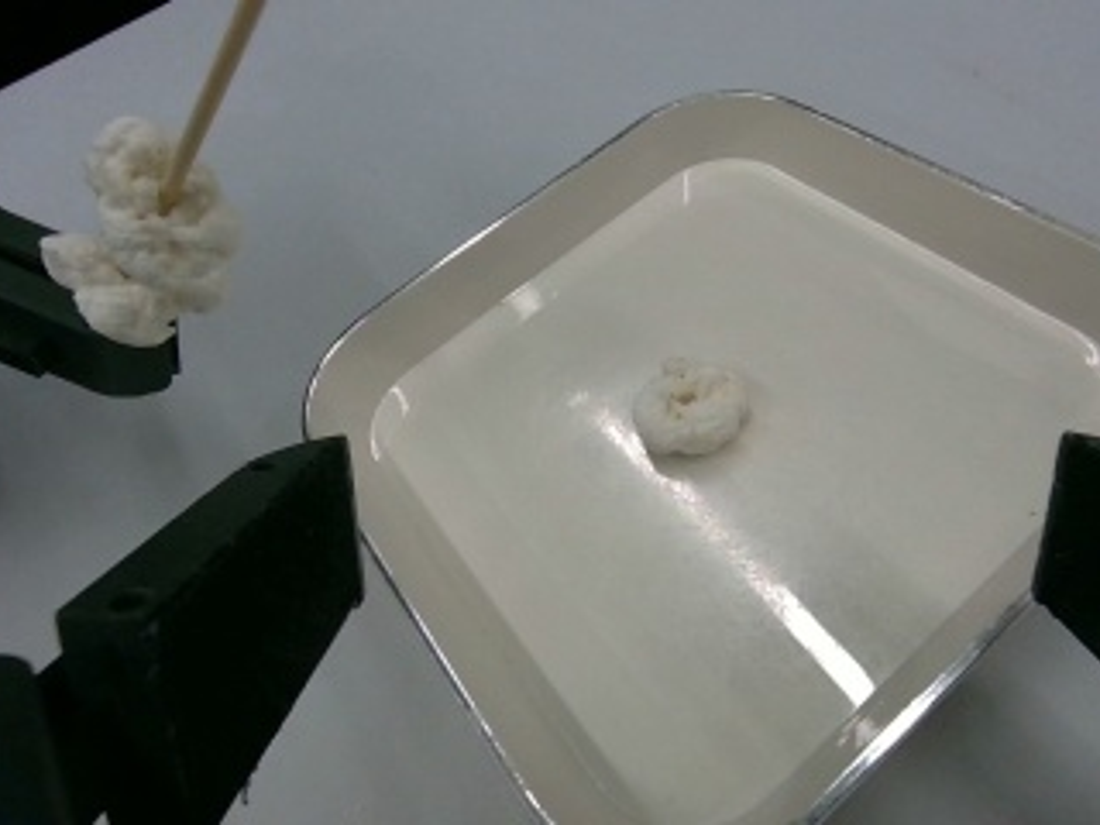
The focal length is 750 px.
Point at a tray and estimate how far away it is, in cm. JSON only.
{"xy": [706, 617], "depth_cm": 14.1}
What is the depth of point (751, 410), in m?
0.17
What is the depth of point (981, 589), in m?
0.13
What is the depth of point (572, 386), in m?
0.18
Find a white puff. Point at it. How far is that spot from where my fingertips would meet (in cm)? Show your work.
Where the fingertips would meet: pixel (686, 455), depth ~ 11.2 cm
White puff: pixel (692, 403), depth ~ 15.7 cm
Forward = object depth - fingertip depth = 15.7 - 11.2 = 4.5 cm
Right of the fingertips ~ 0.5 cm
Down from the fingertips ~ -0.8 cm
Straight-line distance = sqrt(forward**2 + right**2 + down**2) = sqrt(4.5**2 + 0.5**2 + (-0.8)**2) = 4.6 cm
